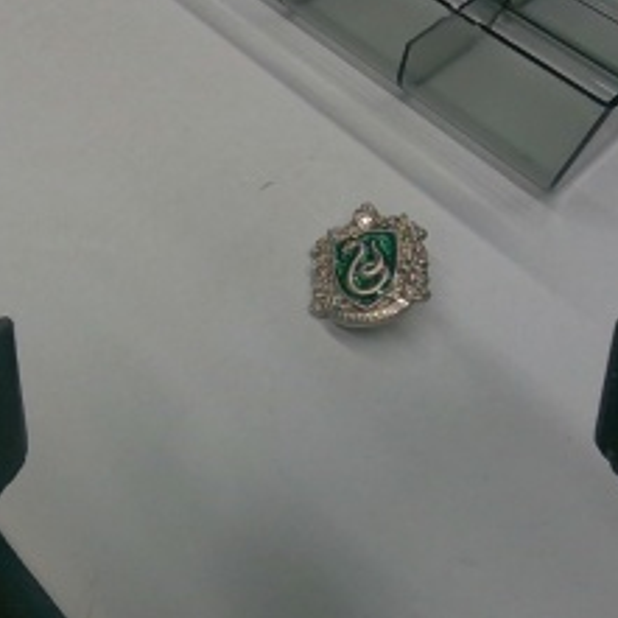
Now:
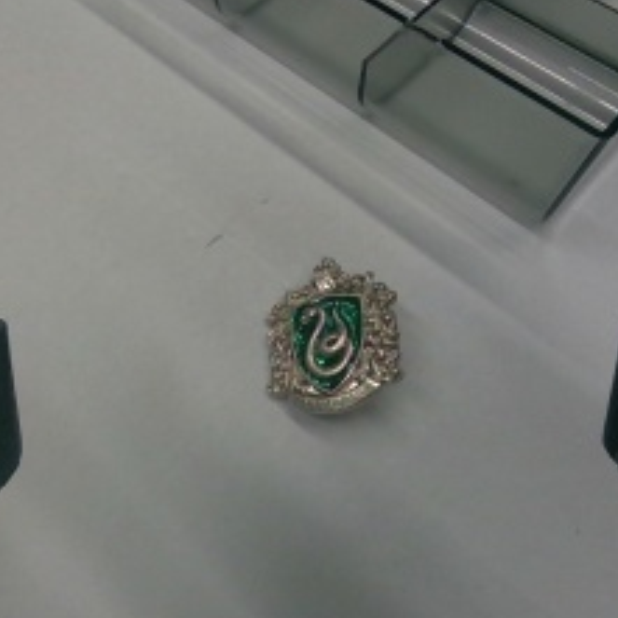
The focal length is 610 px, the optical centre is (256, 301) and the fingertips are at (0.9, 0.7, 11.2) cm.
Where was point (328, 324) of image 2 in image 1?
[367, 254]
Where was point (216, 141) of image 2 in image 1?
[270, 106]
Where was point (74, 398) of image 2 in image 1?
[136, 305]
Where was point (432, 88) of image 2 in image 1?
[462, 73]
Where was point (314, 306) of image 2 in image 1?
[355, 239]
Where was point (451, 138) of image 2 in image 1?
[476, 115]
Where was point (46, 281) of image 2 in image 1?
[115, 208]
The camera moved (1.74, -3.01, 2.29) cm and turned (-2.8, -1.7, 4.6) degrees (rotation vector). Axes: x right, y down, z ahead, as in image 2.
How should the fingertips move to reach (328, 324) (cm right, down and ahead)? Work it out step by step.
Match in image 1: (367, 254)
Lens distortion: small
Without the rotation = (367, 254) rotated by (2.8, 1.7, -4.6) degrees = (381, 214)
Parallax in y = 214 - 324 = -110 px
Pixels from centre = 214 - 301 = -87 px
Depth = (focal length * move down - pixels from centre * move ahead) / parallax = (610 * (-3.01) - (-87) * 2.29) / (-110) = (-1836.1 - (-199.23)) / (-110) = -1636.87 / (-110) = 14.9 cm
Right of the camera = (x - centre x) * depth / focal length = (328 - 256) * 14.9 / 610 = 1.8 cm
Down from the camera = (y - centre y) * depth / focal length = (324 - 301) * 14.9 / 610 = 0.6 cm
From the fingertips = (right, down, depth) - fingertips = (1.8, 0.6, 14.9) - (0.9, 0.7, 11.2) = (0.9, -0.1, 3.7) cm
Between the fingers? no
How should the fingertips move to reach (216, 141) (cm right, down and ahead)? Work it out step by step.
Match in image 1: (270, 106)
Lens distortion: small
Without the rotation = (270, 106) rotated by (2.8, 1.7, -4.6) degrees = (271, 71)
Parallax in y = 71 - 141 = -70 px
Pixels from centre = 71 - 301 = -230 px
Depth = (focal length * move down - pixels from centre * move ahead) / parallax = (610 * (-3.01) - (-230) * 2.29) / (-70) = (-1836.1 - (-526.7)) / (-70) = -1309.4 / (-70) = 18.7 cm
Right of the camera = (x - centre x) * depth / focal length = (216 - 256) * 18.7 / 610 = -1.2 cm
Down from the camera = (y - centre y) * depth / focal length = (141 - 301) * 18.7 / 610 = -4.9 cm
From the fingertips = (right, down, depth) - fingertips = (-1.2, -4.9, 18.7) - (0.9, 0.7, 11.2) = (-2.1, -5.6, 7.5) cm
Between the fingers? no
